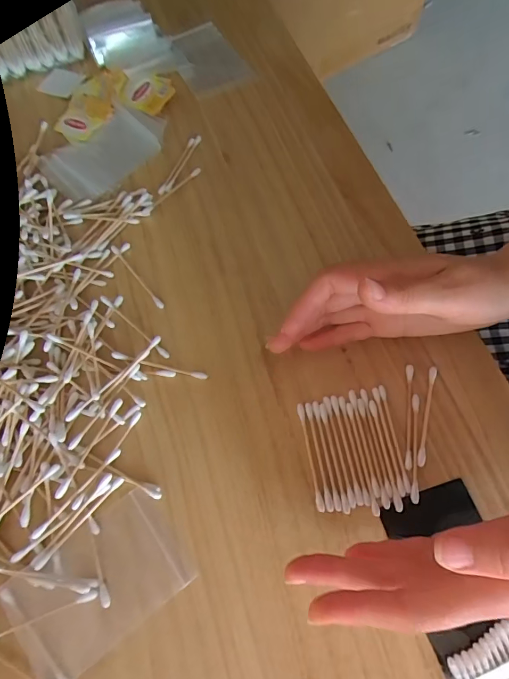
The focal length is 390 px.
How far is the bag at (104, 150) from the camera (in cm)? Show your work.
Opposite edges: (56, 189), (160, 118)
True size: about 12.0 cm
Size in the image = sqrt((160 - 56)^2 + (189 - 118)^2) = 126 px
Distance from the camera = focal length * true size / size in the image = 390 * 12.0 / 126 = 37.1 cm
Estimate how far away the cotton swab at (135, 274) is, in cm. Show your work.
Opposite edges: (112, 247), (163, 309)
True size: about 6.6 cm
Size in the image = sqrt((163 - 112)^2 + (309 - 247)^2) = 80 px
Distance from the camera = focal length * true size / size in the image = 390 * 6.6 / 80 = 32.2 cm
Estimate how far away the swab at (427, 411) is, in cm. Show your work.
Opposite edges: (433, 366), (420, 468)
True size: about 7.1 cm
Size in the image = sqrt((433 - 420)^2 + (468 - 366)^2) = 103 px
Distance from the camera = focal length * true size / size in the image = 390 * 7.1 / 103 = 26.9 cm
